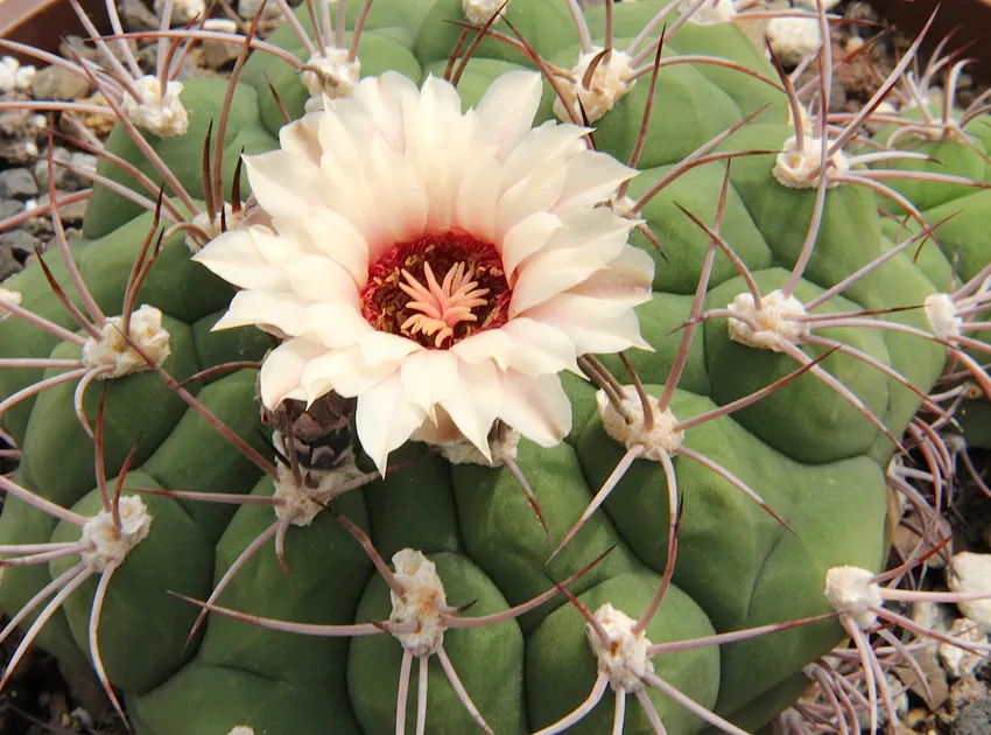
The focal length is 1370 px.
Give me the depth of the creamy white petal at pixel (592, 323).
13.4 cm, roughly.
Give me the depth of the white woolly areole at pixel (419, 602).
15.5 cm, roughly.
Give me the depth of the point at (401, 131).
14.7 cm, roughly.
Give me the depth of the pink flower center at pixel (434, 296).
14.3 cm, roughly.
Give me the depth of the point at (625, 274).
13.7 cm, roughly.
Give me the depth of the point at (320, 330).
13.0 cm, roughly.
